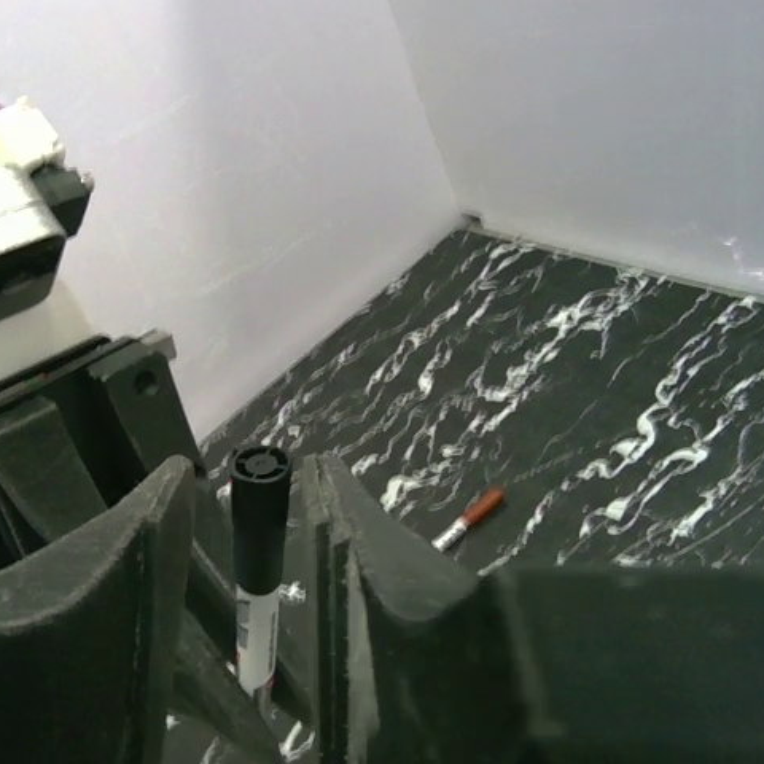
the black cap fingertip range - 1.3 centimeters
